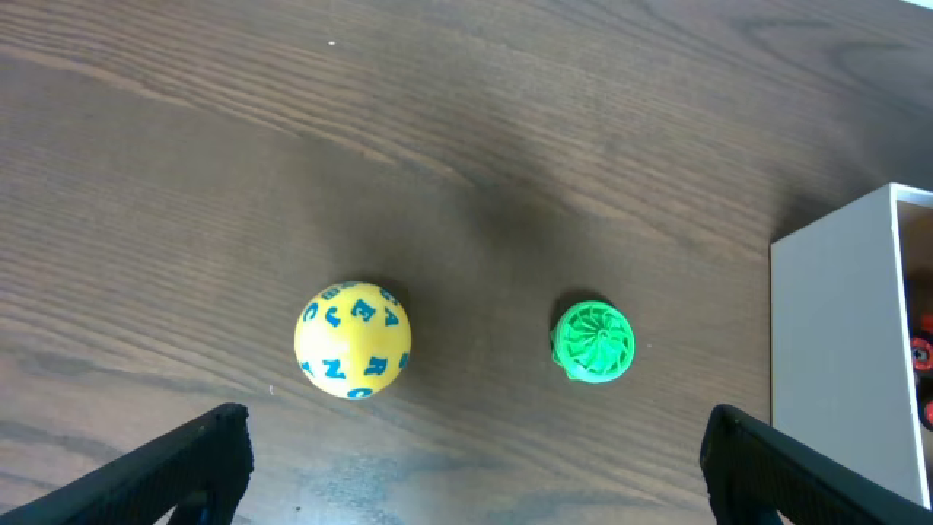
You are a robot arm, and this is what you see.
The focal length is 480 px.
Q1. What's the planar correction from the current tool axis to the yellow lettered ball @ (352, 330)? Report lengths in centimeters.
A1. Left 6.1 cm, down 6.8 cm

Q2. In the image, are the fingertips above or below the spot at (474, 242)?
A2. Below

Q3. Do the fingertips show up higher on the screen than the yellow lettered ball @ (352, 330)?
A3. No

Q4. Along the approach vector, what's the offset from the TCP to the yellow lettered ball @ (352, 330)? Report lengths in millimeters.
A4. 137 mm

